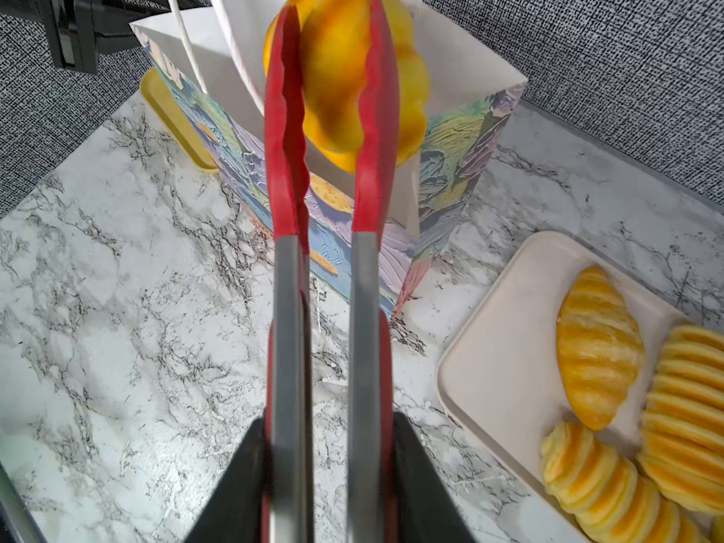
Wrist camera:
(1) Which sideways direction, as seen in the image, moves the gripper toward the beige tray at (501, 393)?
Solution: right
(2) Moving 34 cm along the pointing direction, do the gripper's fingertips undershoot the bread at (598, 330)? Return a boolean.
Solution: false
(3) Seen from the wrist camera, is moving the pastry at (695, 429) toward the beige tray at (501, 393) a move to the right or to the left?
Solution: left
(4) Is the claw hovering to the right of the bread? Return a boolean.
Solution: false
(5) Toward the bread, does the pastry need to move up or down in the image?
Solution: up
